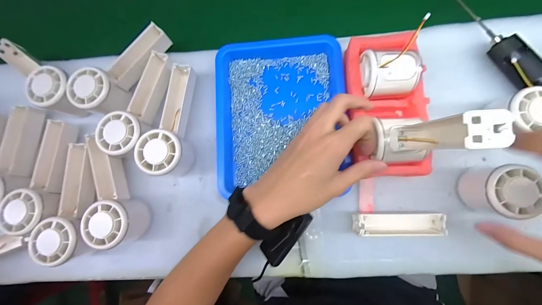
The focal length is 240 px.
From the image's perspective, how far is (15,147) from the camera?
317mm

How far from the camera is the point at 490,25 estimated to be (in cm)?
36.8

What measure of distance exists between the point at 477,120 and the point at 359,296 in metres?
0.32

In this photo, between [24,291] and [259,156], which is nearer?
[259,156]

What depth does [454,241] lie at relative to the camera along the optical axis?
297 millimetres

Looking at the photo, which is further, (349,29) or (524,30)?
(349,29)

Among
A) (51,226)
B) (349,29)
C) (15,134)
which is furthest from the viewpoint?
(349,29)

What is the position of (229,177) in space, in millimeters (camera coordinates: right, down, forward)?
(-57, 35, 325)

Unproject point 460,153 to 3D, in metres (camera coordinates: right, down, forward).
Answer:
(0.259, 0.001, 0.322)

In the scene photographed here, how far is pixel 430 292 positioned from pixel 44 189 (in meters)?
0.67

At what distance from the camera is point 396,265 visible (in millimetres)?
302

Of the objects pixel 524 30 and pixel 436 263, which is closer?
pixel 436 263

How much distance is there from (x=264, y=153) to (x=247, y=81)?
0.367 feet

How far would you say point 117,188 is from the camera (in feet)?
1.02

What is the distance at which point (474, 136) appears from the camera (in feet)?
0.53

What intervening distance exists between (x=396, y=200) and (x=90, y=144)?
1.375 ft

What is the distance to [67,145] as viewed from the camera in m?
0.32

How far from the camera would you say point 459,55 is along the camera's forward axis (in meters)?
0.33

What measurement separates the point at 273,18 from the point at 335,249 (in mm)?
544

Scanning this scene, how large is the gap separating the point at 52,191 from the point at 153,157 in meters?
0.16

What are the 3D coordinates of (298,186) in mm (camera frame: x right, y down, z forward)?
(27, 34, 230)

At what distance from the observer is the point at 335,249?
1.021ft

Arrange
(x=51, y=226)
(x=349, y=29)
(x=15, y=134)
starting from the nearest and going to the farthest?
(x=51, y=226), (x=15, y=134), (x=349, y=29)
